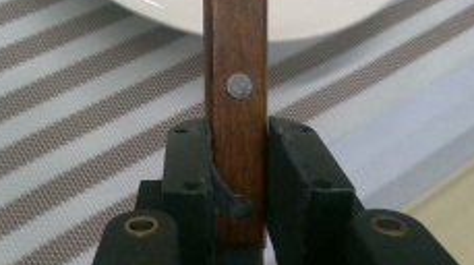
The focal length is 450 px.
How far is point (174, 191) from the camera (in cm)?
7.6
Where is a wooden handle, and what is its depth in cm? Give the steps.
Location: (243, 158)
Opposite edges: (205, 75), (265, 75)
Size in the image = 265 - 205 = 60 px
Physical size ≈ 1.3 cm
Depth = focal length × physical size / size in the image = 450 × 1.3 / 60 = 9.8 cm
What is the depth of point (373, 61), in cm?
24.0
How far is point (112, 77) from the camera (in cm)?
21.2
